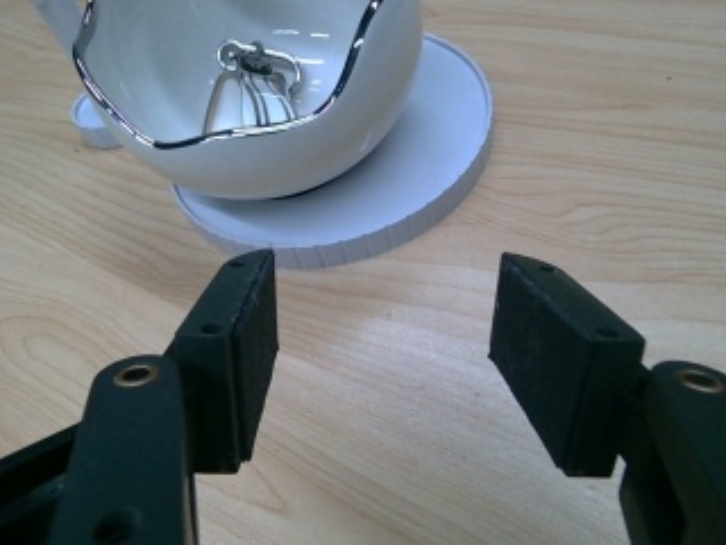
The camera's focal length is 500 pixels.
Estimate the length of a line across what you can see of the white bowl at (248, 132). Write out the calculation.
True size ≈ 11.5 cm
Edges: (96, 99), (404, 99)
Size in pixels = 404 − 96 = 308 px
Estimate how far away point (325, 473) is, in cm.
16.7
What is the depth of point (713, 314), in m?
0.172
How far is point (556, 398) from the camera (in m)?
0.080
